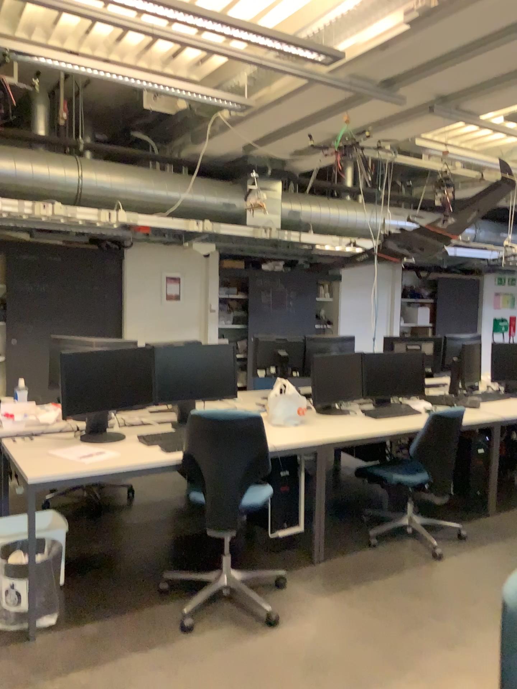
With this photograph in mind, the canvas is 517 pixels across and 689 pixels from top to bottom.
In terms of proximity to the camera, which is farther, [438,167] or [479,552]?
[438,167]

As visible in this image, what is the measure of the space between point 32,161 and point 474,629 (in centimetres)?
429

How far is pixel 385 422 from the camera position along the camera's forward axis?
3732 millimetres

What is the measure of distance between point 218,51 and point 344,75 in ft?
2.47

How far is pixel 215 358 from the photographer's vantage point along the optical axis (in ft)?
11.9

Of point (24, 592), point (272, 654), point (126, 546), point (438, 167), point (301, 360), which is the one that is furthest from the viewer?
point (301, 360)

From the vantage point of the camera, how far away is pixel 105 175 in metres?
4.70

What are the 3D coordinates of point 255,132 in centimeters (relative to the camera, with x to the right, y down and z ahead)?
(-3, -159, 433)

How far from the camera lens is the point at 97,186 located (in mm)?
4633

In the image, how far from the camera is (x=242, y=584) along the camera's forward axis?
9.88 feet

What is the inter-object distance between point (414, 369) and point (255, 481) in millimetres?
2120

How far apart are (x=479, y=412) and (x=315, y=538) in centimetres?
170

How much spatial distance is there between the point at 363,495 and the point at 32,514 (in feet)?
8.08

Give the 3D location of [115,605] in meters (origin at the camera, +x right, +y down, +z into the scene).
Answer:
(-0.70, 1.29, 2.81)

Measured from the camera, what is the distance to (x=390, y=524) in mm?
3797

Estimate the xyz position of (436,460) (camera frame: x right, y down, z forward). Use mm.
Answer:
(1097, 732, 3568)

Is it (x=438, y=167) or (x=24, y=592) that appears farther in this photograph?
(x=438, y=167)

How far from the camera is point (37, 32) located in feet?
10.9

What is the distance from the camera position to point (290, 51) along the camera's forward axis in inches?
117

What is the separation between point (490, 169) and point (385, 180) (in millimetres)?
704

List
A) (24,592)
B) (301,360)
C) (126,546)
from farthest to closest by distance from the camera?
(301,360) → (126,546) → (24,592)

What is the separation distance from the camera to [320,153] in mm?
4930
